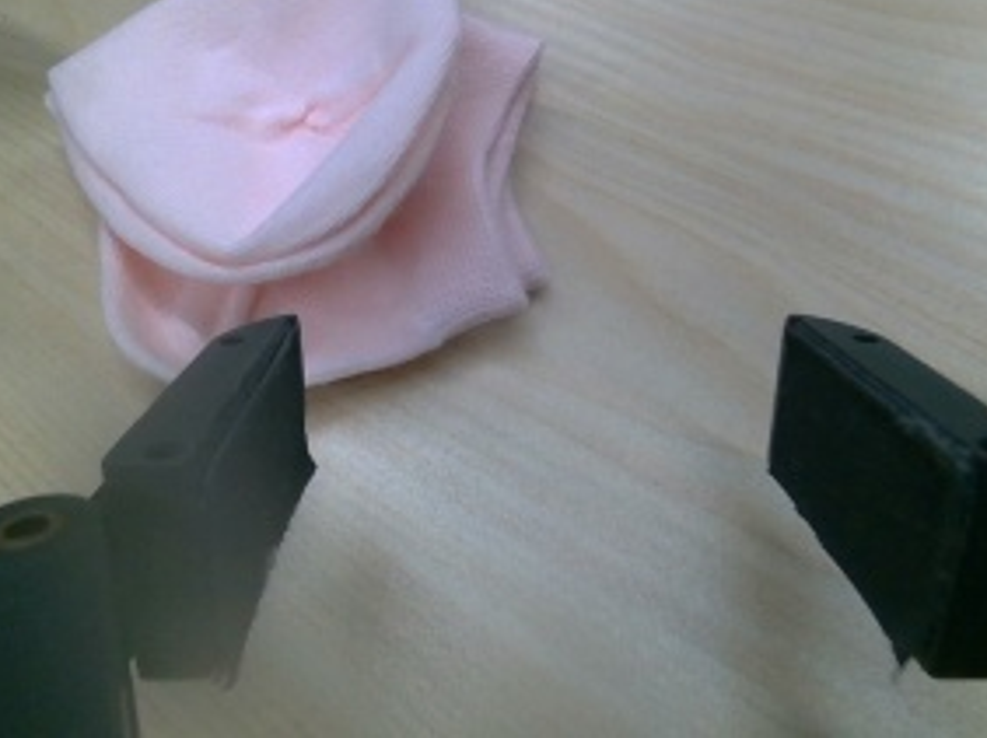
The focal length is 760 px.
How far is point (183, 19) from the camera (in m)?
0.16
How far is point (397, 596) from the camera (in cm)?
11.4
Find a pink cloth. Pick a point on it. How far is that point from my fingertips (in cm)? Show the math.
Where the fingertips would meet: pixel (535, 362), depth ≈ 11.2 cm
Pink cloth: pixel (288, 113), depth ≈ 15.4 cm
Ahead = object depth − fingertip depth = 15.4 − 11.2 = 4.2 cm
Right of the fingertips ≈ -4.7 cm
Down from the fingertips ≈ -4.8 cm
Distance = √(ahead² + right² + down²) = √(4.2² + (-4.7)² + (-4.8)²) = 7.9 cm
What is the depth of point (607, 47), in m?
0.18
